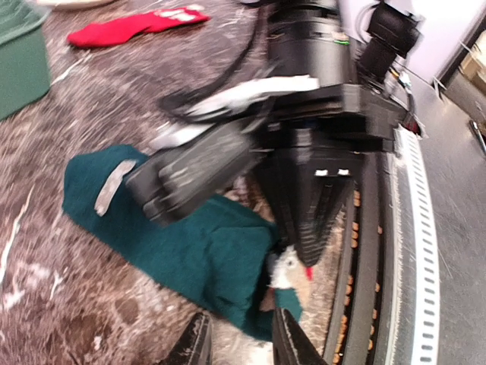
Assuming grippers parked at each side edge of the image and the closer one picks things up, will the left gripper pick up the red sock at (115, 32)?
Yes
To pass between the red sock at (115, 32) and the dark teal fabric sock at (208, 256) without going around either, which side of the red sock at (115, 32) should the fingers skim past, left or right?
Right
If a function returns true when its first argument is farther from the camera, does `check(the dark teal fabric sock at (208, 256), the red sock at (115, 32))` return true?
No
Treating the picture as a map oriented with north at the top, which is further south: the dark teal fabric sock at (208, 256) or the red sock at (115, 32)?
The dark teal fabric sock
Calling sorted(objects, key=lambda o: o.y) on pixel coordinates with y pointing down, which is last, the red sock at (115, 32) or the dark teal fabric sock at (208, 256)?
The dark teal fabric sock
